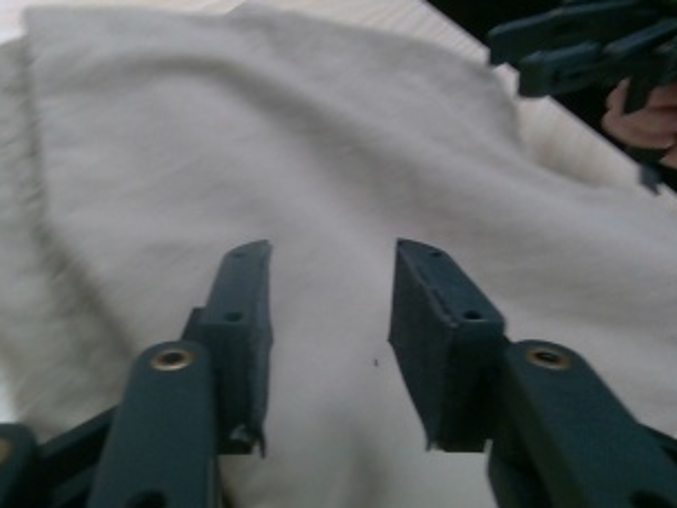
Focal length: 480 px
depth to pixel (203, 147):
0.208 m
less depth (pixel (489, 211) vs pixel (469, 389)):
Pixel (469, 389)
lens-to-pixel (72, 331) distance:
0.135 m
